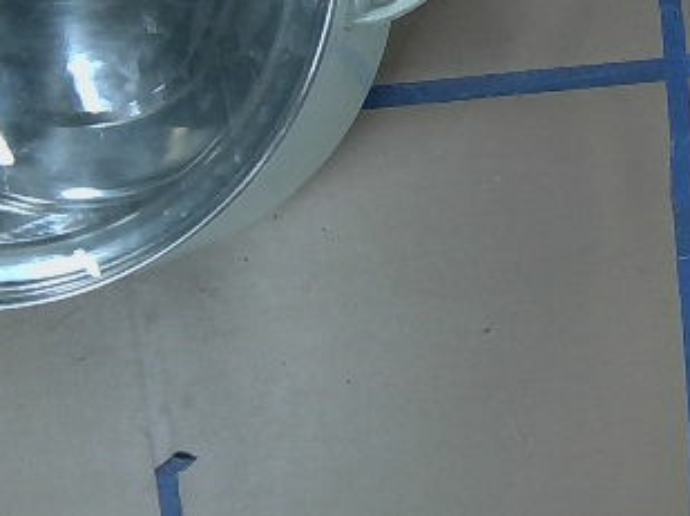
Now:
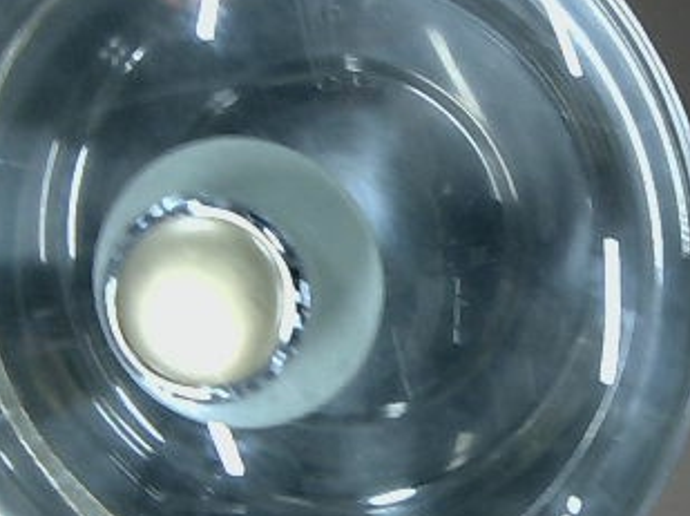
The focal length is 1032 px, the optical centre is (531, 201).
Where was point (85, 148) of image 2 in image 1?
out of view
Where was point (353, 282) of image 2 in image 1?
out of view
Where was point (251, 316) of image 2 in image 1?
out of view
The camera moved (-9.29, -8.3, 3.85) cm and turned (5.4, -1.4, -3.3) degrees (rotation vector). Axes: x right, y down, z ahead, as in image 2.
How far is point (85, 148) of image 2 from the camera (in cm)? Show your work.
Match in image 1: out of view, so can't triangulate
Estimated depth ≈ 35.5 cm
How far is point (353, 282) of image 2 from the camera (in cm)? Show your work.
Match in image 1: out of view, so can't triangulate
Estimated depth ≈ 24.7 cm
